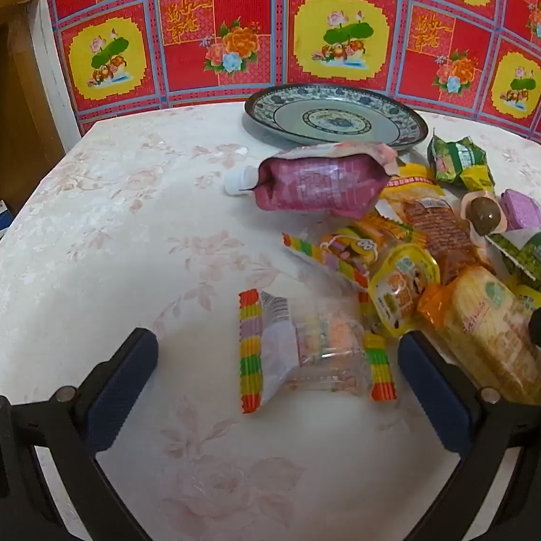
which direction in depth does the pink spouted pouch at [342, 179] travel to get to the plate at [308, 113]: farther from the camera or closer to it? Farther
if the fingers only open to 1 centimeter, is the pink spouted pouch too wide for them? Yes
